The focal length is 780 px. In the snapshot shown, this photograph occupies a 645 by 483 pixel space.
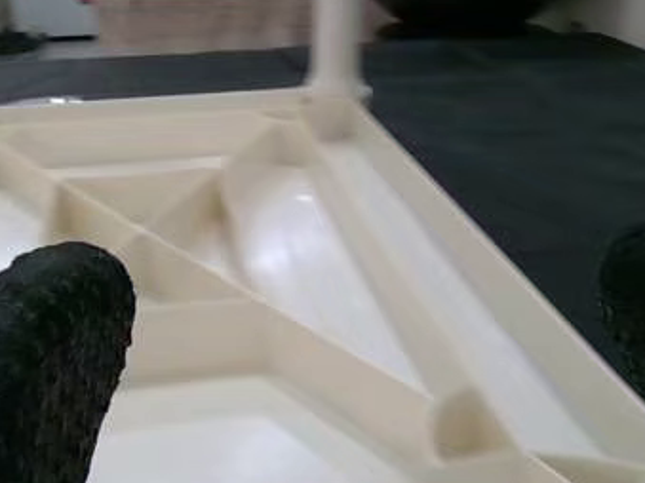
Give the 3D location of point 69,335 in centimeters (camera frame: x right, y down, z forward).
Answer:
(-2.7, 1.0, 8.2)

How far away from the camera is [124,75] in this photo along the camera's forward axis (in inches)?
31.55

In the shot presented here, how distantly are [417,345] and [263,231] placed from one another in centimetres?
14.0

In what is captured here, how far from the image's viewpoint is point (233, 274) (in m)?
0.414

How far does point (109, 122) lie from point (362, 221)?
22.0 cm

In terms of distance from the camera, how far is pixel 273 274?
416mm

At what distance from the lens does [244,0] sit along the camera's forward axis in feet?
4.149

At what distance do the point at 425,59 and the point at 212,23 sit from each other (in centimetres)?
54.4

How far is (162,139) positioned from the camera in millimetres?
568

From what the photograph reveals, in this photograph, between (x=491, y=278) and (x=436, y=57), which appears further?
(x=436, y=57)

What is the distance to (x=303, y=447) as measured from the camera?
0.297 metres

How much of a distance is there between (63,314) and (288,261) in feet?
1.146

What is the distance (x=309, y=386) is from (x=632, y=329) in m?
0.238

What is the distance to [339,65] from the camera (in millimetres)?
604

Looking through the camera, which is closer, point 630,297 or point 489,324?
point 630,297

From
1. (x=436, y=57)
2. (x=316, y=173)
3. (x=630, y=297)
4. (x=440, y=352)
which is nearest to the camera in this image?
(x=630, y=297)

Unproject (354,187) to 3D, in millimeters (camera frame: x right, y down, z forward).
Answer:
(21, -36, 506)

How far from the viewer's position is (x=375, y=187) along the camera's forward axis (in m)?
0.502

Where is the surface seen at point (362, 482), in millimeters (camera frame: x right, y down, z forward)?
(14, 85, 282)

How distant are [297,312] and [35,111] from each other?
31.0 centimetres

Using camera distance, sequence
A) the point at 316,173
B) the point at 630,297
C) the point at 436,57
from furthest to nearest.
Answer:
the point at 436,57, the point at 316,173, the point at 630,297

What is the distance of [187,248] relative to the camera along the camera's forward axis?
42.6 centimetres

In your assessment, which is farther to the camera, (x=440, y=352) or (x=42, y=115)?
(x=42, y=115)
